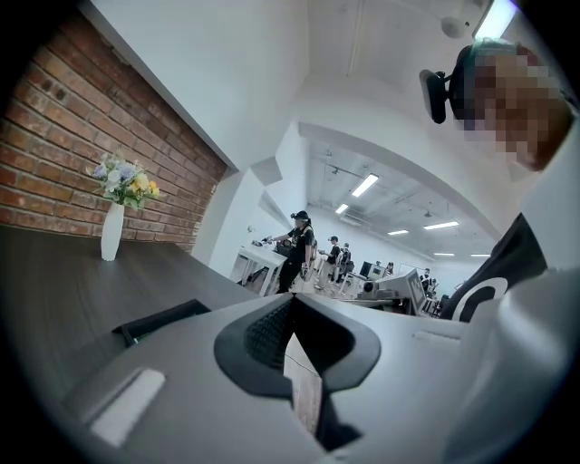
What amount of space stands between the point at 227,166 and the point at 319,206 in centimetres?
408.1

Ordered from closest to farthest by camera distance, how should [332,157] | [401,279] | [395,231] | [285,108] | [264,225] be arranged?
[401,279]
[285,108]
[264,225]
[332,157]
[395,231]

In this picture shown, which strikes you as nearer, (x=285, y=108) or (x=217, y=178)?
(x=217, y=178)

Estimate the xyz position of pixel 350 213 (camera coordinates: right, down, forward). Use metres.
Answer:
(2.069, -0.575, 4.555)

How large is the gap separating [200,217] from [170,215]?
0.255 m

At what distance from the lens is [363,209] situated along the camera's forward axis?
4.469 m

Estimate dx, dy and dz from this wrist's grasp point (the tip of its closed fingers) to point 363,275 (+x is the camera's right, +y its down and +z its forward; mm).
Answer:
(2143, 1294, 3556)

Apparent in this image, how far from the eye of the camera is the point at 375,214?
4.438 meters

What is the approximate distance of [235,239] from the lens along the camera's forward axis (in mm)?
1151

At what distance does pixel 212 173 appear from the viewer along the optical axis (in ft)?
2.791

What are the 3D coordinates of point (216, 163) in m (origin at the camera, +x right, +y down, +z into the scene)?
(-0.532, -0.470, 0.842)

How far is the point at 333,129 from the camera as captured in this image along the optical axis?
1.009 m

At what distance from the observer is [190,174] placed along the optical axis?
0.686 meters

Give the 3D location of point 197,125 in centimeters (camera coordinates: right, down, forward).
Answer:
(-45.3, -50.2, 48.2)

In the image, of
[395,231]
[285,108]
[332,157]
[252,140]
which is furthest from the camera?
[395,231]

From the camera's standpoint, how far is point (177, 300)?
0.339m

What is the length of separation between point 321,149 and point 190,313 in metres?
3.123

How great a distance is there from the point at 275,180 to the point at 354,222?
3963 millimetres

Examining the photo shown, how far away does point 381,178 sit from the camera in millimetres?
2729

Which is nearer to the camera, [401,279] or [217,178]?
[401,279]

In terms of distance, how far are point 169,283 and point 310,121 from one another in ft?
4.894

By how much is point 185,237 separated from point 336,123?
154.4 centimetres

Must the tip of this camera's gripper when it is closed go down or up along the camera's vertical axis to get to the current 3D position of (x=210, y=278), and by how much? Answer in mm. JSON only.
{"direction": "down", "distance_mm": 185}

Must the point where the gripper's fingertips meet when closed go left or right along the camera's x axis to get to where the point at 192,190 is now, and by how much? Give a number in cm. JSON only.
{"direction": "left", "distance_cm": 64.3}

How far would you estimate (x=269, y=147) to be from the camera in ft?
3.072

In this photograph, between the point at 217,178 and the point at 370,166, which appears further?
the point at 370,166

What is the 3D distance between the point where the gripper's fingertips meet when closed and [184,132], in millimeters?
900
